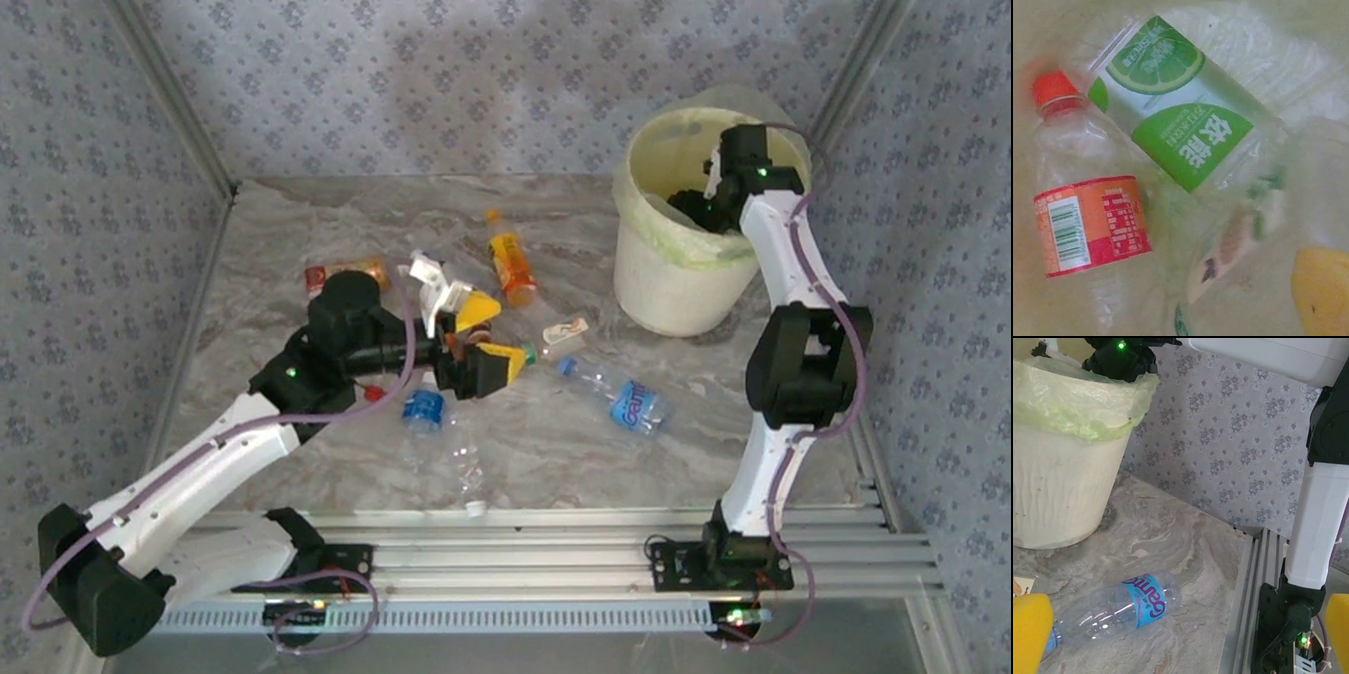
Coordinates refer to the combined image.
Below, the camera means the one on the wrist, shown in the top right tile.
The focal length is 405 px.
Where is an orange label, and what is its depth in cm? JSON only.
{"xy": [1088, 225], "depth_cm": 20.0}
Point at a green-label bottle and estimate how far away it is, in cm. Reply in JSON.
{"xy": [1180, 106], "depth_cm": 19.7}
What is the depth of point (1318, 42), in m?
0.216
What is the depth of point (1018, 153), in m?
0.240
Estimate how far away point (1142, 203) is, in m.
0.228
